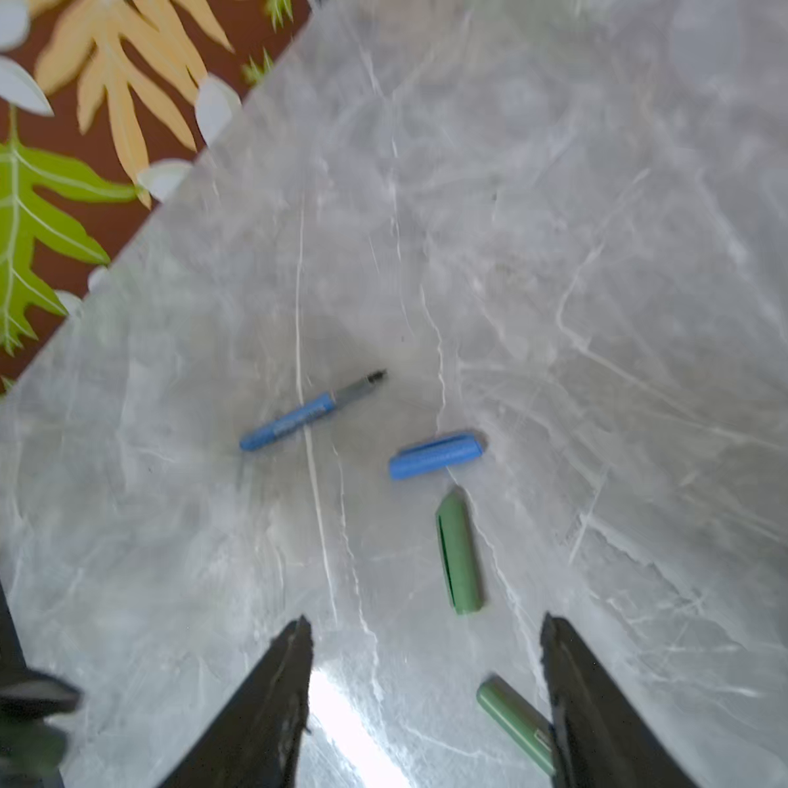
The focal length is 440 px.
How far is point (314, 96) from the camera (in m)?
0.47
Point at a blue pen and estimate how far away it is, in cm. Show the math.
Location: (295, 419)
Edges: (240, 447), (385, 373)
Size in the image = √((385 − 240)² + (447 − 373)²) = 163 px
Real size ≈ 12.0 cm
Depth = focal length × real size ÷ size in the image = 440 × 12.0 ÷ 163 = 32.4 cm
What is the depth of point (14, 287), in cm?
50.1
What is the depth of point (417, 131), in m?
0.39
